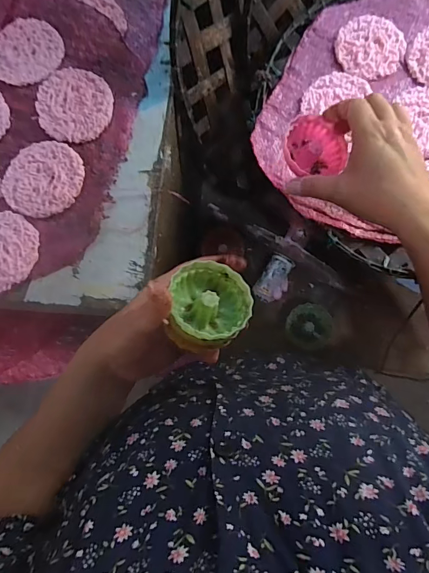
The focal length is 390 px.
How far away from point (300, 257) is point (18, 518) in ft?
1.377

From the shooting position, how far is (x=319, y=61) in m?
0.438

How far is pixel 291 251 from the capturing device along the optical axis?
540mm

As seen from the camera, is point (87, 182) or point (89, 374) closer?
point (89, 374)

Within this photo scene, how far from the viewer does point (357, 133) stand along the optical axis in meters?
0.306

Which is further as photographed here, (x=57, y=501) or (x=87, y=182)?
(x=87, y=182)

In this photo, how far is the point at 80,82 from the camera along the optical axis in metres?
0.415

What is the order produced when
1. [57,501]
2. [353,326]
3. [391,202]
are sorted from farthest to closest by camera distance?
1. [353,326]
2. [57,501]
3. [391,202]

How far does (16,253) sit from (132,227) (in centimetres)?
11.1

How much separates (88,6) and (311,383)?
454 millimetres

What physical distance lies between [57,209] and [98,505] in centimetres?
26.9

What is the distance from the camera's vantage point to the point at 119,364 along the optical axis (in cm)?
30.9

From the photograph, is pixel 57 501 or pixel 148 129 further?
pixel 148 129

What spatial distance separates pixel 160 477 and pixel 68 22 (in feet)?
1.517

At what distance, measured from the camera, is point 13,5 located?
1.444 ft

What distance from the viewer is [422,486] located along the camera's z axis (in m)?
0.219

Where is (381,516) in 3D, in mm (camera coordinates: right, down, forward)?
(90, 124, 206)

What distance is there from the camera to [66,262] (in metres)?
0.385

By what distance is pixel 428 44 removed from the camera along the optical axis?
425 millimetres

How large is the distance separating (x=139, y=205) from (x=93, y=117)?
0.360 ft

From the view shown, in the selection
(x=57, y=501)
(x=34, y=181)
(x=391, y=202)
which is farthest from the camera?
(x=34, y=181)

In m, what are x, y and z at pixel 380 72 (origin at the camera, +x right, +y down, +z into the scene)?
(0.184, -0.236, 0.426)

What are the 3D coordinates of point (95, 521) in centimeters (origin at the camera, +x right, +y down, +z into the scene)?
(-7.2, 14.3, 24.1)
